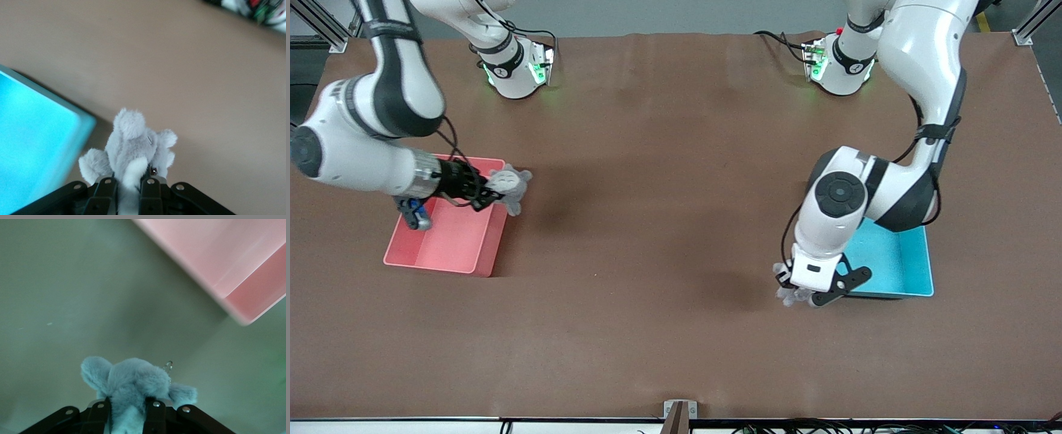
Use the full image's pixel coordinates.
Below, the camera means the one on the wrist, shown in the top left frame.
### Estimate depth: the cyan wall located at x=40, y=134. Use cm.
34.3 cm.

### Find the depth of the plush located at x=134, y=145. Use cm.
13.9 cm.

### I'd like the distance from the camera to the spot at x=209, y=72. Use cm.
33.4 cm.

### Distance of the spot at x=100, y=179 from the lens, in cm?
12.7 cm.

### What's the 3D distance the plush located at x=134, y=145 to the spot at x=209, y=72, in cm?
25.7 cm.

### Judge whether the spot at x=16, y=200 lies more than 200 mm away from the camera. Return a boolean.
True

